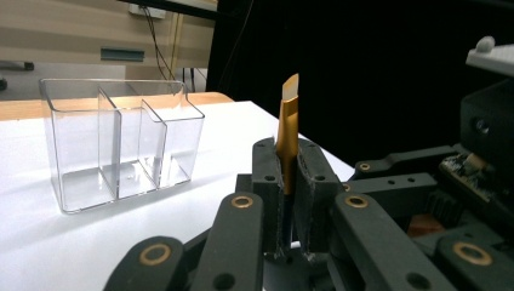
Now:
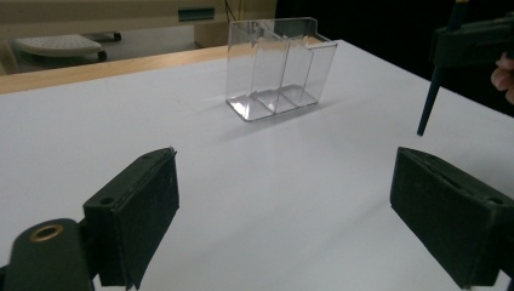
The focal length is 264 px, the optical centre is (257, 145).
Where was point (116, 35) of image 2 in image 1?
[28, 65]
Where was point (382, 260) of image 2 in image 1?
out of view
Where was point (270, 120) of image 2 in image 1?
[106, 209]
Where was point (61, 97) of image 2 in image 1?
out of view
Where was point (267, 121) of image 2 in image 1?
[100, 211]
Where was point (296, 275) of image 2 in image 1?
out of view
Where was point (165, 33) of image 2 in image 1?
[92, 69]
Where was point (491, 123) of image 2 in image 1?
hidden
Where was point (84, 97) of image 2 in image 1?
out of view
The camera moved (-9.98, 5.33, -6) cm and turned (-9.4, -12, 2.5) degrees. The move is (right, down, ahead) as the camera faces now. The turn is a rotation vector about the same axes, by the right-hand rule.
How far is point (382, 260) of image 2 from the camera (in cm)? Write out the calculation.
Same point in image 1: out of view, so can't triangulate
Depth by eye ≈ 20.7 cm
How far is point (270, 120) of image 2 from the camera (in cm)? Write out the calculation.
Same point in image 1: (106, 209)
Lens distortion: small
Corrected for the turn = (106, 209) rotated by (9.4, 12, -2.5) degrees = (177, 165)
Disparity in x = 177 − 270 = -93 px
Pixels from centre = 177 − 257 = -80 px
Depth = (focal length × move right − pixels from centre × move ahead) ÷ disparity = (264 × (-9.98) − (-80) × (-6)) ÷ (-93) = (-2634.72 − 480) ÷ (-93) = -3114.72 ÷ (-93) = 33.5 cm
